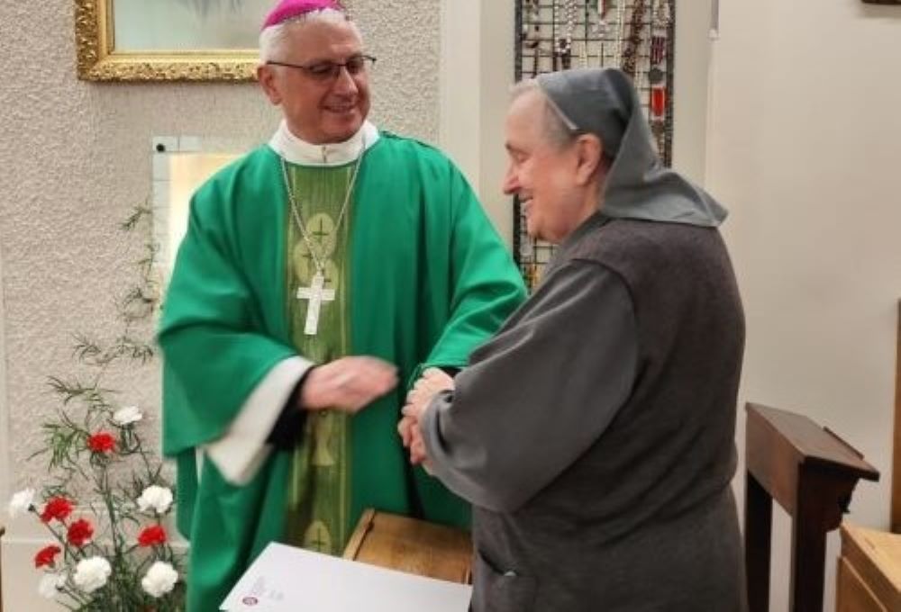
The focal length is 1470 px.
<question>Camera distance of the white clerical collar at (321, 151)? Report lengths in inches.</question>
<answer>From the lens, the white clerical collar at (321, 151) is about 105.0 inches away.</answer>
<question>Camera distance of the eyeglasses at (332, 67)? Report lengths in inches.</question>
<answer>From the lens, the eyeglasses at (332, 67) is about 101.4 inches away.</answer>
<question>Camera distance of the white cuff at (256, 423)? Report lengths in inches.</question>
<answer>From the lens, the white cuff at (256, 423) is about 98.8 inches away.</answer>
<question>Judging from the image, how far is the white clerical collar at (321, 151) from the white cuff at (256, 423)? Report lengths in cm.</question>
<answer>The estimated distance from the white cuff at (256, 423) to the white clerical collar at (321, 151) is 51.7 centimeters.</answer>
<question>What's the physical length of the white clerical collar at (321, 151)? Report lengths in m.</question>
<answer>From one end to the other, the white clerical collar at (321, 151) is roughly 0.188 meters.</answer>
